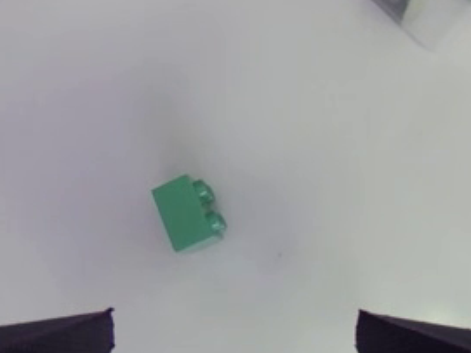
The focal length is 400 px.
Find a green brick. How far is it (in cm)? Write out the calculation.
Pixel: (186, 211)
Opposite edges: (175, 177), (202, 243)
Span in pixels = sqrt((202 - 175)^2 + (243 - 177)^2) = 71 px
True span: about 3.3 cm
Distance = focal length * true span / span in pixels = 400 * 3.3 / 71 = 18.6 cm
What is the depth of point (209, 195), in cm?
18.8
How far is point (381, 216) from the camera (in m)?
0.196
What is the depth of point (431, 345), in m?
0.069
